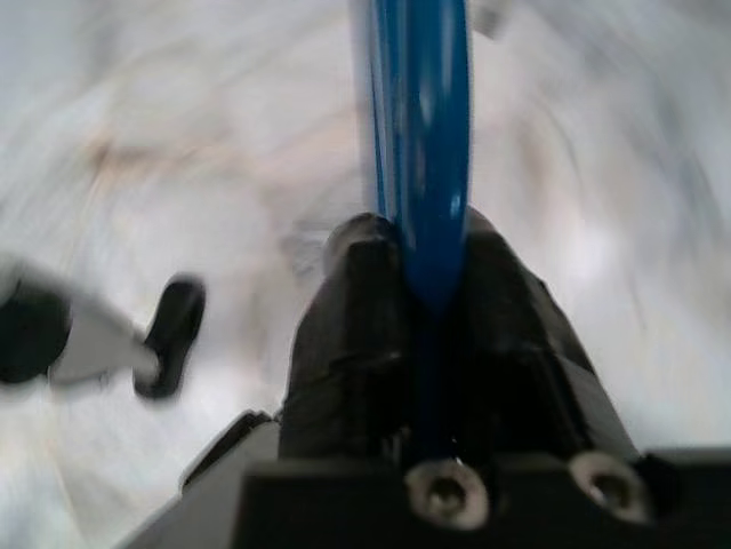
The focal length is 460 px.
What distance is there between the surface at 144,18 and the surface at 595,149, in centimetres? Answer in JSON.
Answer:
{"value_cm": 82.7}
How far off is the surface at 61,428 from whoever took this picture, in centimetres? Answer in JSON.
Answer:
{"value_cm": 68.1}
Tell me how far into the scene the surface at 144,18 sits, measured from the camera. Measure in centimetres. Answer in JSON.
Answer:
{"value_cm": 84.0}
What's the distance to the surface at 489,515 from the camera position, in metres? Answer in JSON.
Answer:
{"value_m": 0.054}
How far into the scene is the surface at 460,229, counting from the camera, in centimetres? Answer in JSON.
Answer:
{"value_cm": 6.3}
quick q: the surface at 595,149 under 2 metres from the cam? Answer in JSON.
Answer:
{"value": true}
